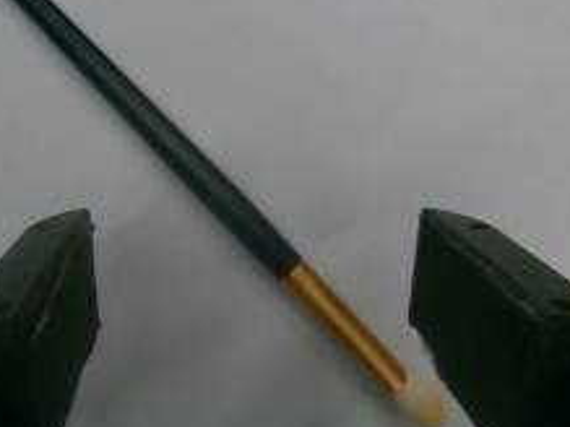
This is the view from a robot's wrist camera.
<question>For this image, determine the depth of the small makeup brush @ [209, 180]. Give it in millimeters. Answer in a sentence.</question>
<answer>The range from the camera to the small makeup brush @ [209, 180] is 125 mm.</answer>
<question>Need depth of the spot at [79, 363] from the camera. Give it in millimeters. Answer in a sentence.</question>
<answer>The estimated depth of the spot at [79, 363] from the camera is 83 mm.</answer>
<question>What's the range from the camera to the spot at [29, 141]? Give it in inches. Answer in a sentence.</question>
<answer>The camera is separated from the spot at [29, 141] by 4.6 in.</answer>
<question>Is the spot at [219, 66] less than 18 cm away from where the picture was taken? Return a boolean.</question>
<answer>true</answer>
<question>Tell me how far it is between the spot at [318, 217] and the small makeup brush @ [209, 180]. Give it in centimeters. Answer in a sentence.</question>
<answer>A string stretched from the spot at [318, 217] to the small makeup brush @ [209, 180] would measure 2.8 cm.</answer>
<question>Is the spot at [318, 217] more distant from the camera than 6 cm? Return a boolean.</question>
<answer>true</answer>
